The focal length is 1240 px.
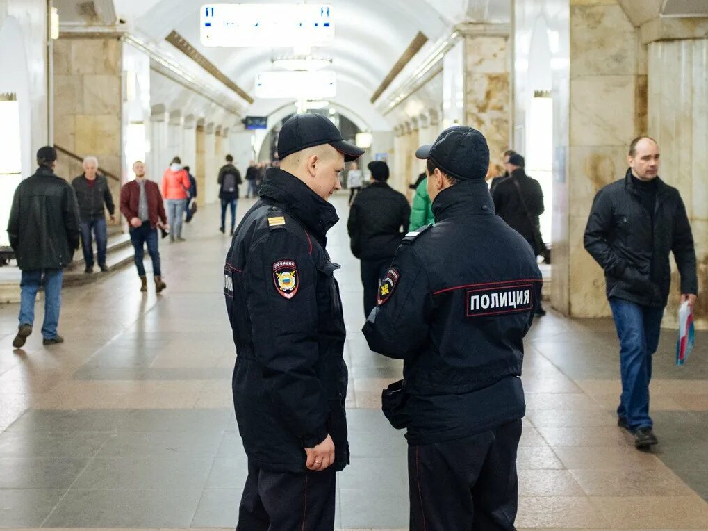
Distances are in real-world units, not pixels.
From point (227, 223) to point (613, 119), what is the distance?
1965 centimetres

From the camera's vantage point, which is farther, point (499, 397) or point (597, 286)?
point (597, 286)

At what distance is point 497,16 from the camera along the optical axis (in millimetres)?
20973

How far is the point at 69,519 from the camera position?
202 inches

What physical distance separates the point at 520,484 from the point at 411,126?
35793 millimetres

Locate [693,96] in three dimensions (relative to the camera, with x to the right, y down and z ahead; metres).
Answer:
(3.05, -1.53, 11.03)

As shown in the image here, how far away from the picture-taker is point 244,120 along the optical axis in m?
53.9

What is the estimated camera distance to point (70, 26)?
849 inches

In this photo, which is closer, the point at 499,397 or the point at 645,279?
the point at 499,397

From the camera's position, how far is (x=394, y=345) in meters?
3.53

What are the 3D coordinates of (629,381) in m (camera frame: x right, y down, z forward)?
(1.45, 0.61, 6.45)

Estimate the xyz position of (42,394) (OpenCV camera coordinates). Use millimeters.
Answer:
(-1996, 826, 8036)

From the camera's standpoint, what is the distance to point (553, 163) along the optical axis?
1291cm

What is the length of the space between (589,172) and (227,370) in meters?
4.77

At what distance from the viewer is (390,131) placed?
2311 inches

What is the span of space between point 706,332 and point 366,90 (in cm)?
4608

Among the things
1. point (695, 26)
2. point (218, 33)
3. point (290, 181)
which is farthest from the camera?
point (218, 33)

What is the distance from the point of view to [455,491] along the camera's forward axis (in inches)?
140

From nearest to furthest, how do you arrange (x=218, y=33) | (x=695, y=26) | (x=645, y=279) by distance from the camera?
(x=645, y=279) < (x=695, y=26) < (x=218, y=33)

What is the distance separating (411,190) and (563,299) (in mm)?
23087

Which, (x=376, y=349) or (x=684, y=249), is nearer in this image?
(x=376, y=349)

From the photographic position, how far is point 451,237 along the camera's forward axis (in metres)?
3.56

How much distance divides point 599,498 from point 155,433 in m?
2.56
